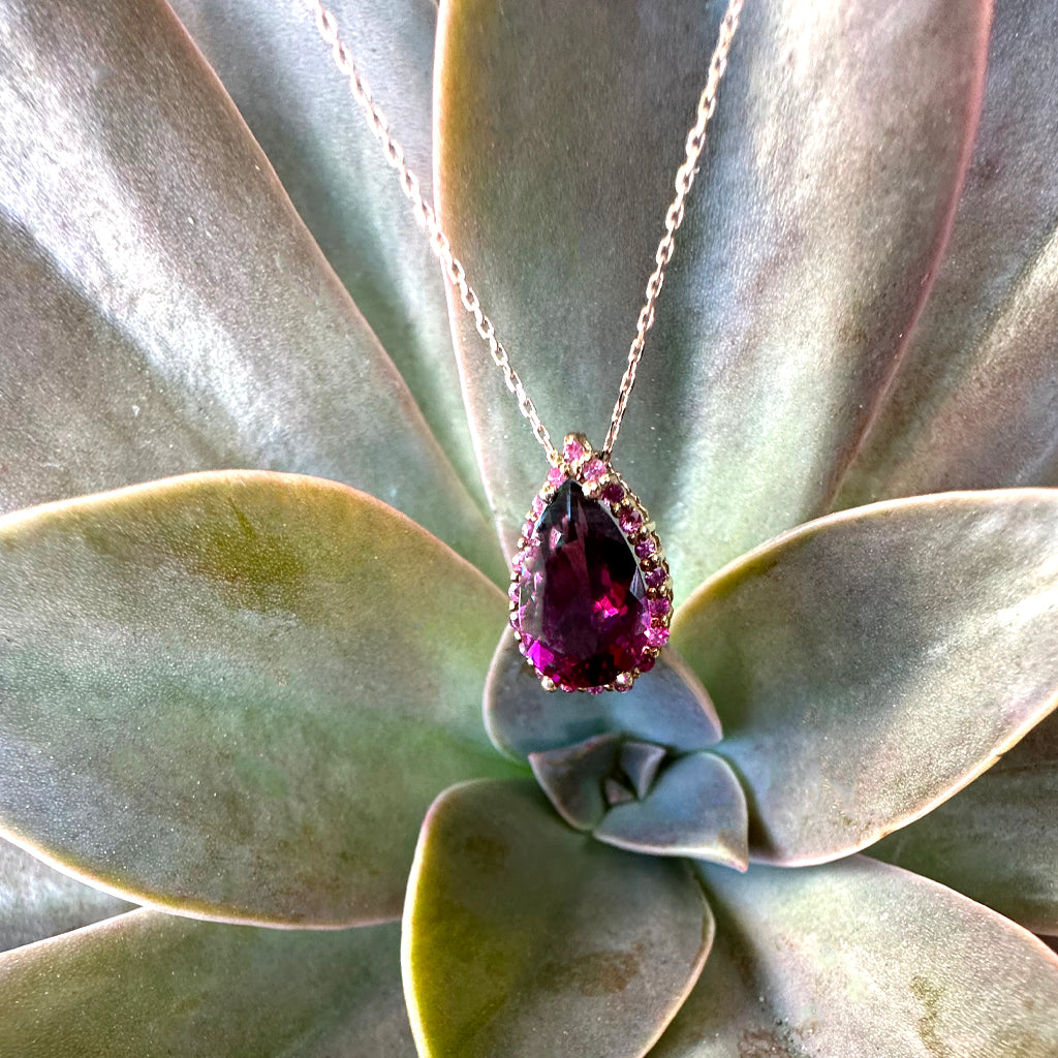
camera to the pendant distance pls
Report lengths in cm. Just the number.
Answer: 10.0
If you stretched a string from the surface at (379, 421) straight to the pendant at (589, 580), how long would it be? Report lengths in cm. Just the number.
Answer: 2.0
Tell me how far into the scene the surface at (379, 421) sits, measured from the camera. Report lengths in cm. Just the number.
Answer: 10.8
Please report the distance between the lens and the surface at (699, 255). Report lengths in cm. Just the number.
Answer: 10.4
How far apart are the surface at (911, 853) and the surface at (699, 255) in real space, point to point? Report lengths in cm. Just the number.
Answer: 4.3
